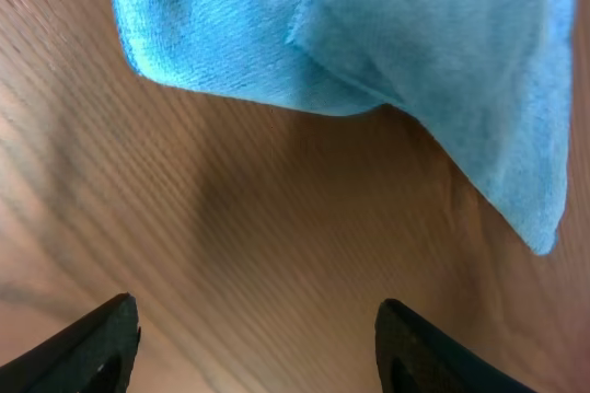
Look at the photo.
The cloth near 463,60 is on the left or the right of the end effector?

right

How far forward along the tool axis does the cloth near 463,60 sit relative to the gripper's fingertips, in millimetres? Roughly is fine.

103

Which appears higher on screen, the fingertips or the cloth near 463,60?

the cloth near 463,60

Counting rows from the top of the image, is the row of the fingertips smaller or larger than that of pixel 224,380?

smaller

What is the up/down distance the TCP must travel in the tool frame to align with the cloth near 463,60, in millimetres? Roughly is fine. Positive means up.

+60

